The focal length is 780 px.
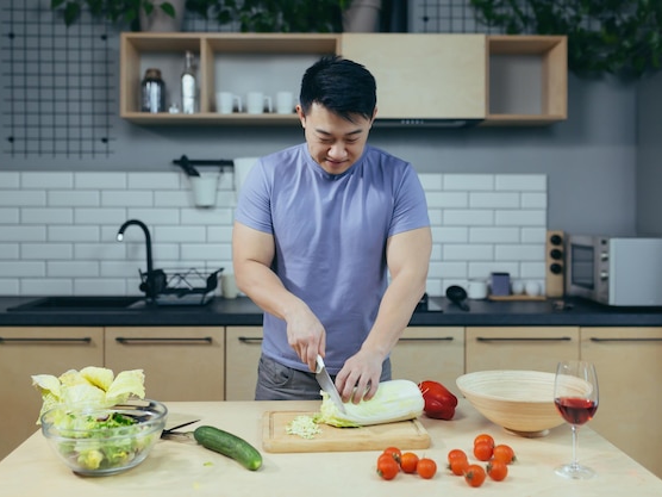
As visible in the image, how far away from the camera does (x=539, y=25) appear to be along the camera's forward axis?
3961 millimetres

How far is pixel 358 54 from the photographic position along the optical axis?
12.0ft

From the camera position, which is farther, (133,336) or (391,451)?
(133,336)

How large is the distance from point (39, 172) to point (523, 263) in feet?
8.25

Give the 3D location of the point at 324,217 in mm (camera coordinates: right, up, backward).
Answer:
(-19, 89, -2246)

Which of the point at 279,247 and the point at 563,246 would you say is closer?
the point at 279,247

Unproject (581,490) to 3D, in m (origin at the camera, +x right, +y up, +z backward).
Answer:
(0.46, -0.45, -1.45)

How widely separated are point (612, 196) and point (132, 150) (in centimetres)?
250

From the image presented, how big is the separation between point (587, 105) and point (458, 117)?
2.80ft

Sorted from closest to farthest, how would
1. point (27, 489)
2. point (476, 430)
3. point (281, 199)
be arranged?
point (27, 489) → point (476, 430) → point (281, 199)

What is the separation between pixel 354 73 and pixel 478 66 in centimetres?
187

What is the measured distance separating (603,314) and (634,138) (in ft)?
3.91

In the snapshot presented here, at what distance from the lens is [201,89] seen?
3682 mm

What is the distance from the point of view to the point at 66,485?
57.3 inches

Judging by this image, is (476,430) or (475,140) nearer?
(476,430)

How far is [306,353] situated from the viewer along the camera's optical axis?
1.82 m

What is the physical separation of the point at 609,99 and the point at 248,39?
188cm

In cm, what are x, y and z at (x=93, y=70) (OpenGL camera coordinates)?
(-121, 90, -398)

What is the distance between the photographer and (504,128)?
407 centimetres

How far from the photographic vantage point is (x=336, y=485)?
4.78 feet

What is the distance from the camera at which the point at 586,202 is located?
13.5 ft

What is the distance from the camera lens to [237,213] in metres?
2.28

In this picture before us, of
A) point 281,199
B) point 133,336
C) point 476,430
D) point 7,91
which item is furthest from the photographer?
point 7,91
